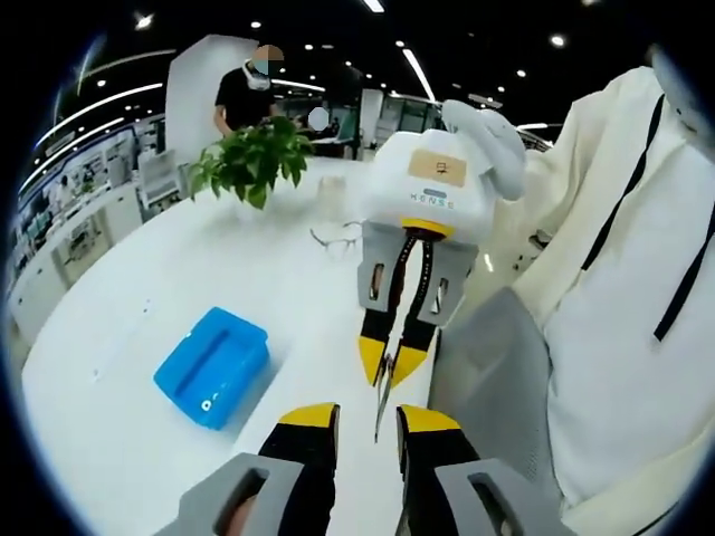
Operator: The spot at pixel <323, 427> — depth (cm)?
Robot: 8.0 centimeters
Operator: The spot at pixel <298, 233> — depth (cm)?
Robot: 62.3 centimeters
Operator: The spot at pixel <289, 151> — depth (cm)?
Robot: 53.5 centimeters
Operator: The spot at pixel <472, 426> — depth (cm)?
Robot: 28.0 centimeters
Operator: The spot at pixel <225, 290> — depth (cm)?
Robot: 42.3 centimeters
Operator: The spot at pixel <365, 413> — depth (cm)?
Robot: 29.4 centimeters
